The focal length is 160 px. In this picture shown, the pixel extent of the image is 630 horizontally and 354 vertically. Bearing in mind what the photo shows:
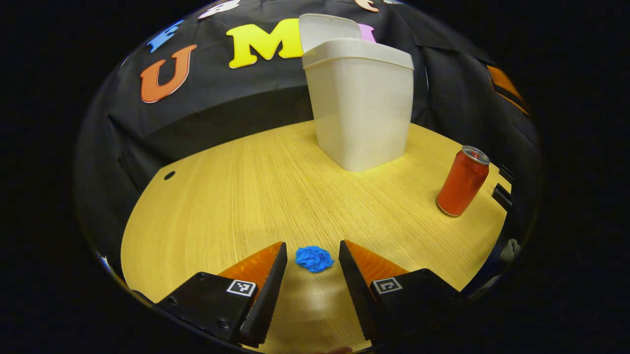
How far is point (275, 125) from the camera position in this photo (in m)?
0.56

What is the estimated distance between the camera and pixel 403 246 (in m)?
0.15

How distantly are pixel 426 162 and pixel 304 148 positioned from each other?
29.3 cm

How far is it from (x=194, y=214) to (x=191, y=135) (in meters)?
0.43

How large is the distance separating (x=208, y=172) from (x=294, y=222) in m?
0.29

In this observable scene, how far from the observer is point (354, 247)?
12.8cm

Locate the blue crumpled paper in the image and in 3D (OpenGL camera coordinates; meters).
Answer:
(314,258), at (0.001, -0.093, -0.146)

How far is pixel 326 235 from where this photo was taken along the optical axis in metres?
0.18

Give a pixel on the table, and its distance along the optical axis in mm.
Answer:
(221, 196), 248 mm

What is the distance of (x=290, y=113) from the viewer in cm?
55.7

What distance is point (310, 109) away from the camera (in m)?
0.57

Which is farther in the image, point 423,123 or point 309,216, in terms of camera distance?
point 423,123

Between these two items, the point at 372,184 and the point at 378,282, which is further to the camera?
the point at 372,184

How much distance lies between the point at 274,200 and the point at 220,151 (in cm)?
35.0

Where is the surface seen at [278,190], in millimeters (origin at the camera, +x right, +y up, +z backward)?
(-57, -18, -254)

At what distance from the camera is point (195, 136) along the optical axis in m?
0.45

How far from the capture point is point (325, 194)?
23.6 cm

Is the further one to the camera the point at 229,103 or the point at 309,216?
the point at 229,103

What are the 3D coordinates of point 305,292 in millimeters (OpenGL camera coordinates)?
(-8, -132, -124)
